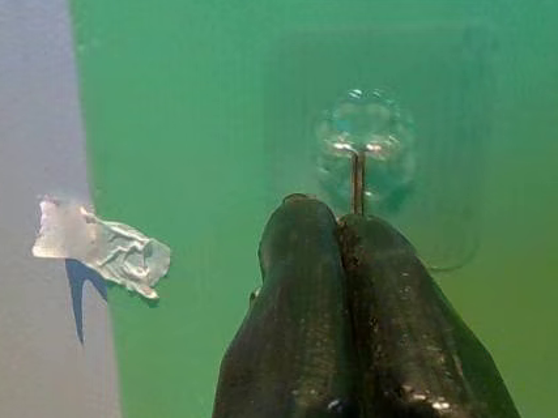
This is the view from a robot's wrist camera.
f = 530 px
Comparing how far the spot at (195, 209) and the spot at (233, 42) are from the camera, the nearer is the spot at (233, 42).
distance from the spot at (512, 200) to the hook near (358, 152) is roughly 36 mm
The hook near (358, 152) has a depth from the camera of 126 mm.
The z-distance from the camera to the spot at (352, 246) is 81 mm.
The depth of the spot at (512, 200) is 112 mm.
Comparing the spot at (211, 252) and the spot at (431, 34), the more distant object is the spot at (211, 252).
The segment joining the spot at (211, 252) and the spot at (431, 34) has a length of 88 mm.
In this image, the depth of the spot at (442, 29) is roughly 109 mm.
